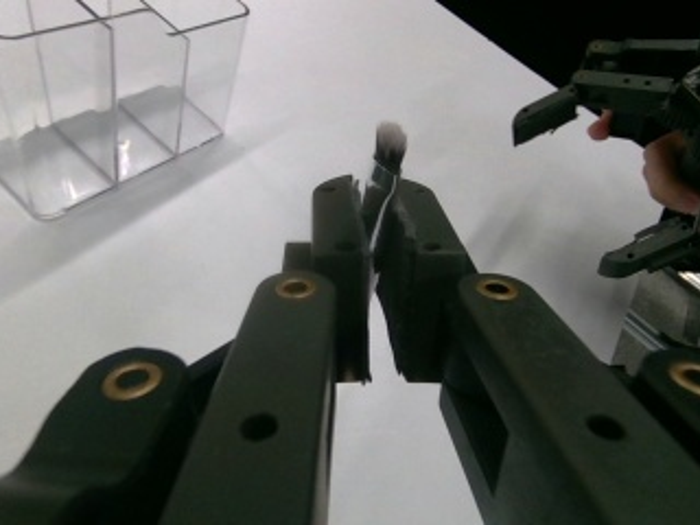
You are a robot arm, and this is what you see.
- What's the camera's distance to pixel (302, 154)?
A) 2.7 inches B) 13.0 inches C) 6.0 inches D) 1.3 inches
- B) 13.0 inches
- What distance is pixel (152, 160) from the camera at?
A) 10.6 inches B) 5.4 inches C) 20.8 inches
- A) 10.6 inches
- I'd like the distance from the camera to pixel (103, 169).
A) 9.5 inches B) 5.0 inches C) 2.6 inches D) 1.4 inches
- A) 9.5 inches
- Looking from the camera, how much further away is pixel (219, 60) than pixel (493, 346)?
A) 12.7 inches B) 7.3 inches
- B) 7.3 inches
